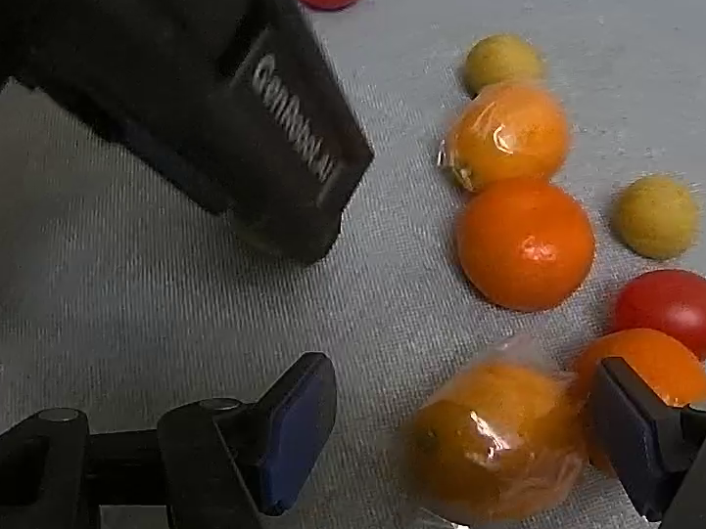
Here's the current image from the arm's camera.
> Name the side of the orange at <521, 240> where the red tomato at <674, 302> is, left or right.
right
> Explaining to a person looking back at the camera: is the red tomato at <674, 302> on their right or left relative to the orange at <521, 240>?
left
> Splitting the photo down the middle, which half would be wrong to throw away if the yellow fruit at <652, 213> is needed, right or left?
right
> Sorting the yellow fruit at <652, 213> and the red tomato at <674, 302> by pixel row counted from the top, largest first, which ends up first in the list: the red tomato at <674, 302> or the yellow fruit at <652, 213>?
the red tomato
